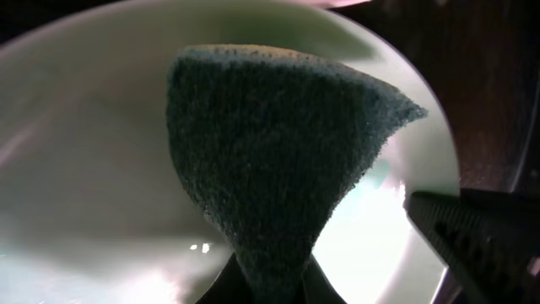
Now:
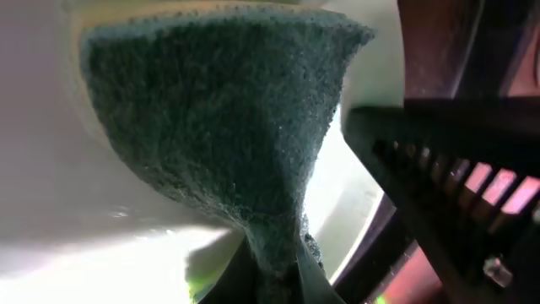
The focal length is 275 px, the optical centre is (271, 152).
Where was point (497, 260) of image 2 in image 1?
out of view
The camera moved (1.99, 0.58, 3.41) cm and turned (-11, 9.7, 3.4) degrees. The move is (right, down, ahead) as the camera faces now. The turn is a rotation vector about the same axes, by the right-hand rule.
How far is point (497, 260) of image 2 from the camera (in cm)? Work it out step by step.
In image 1: out of view, so can't triangulate
Depth ≈ 6.9 cm
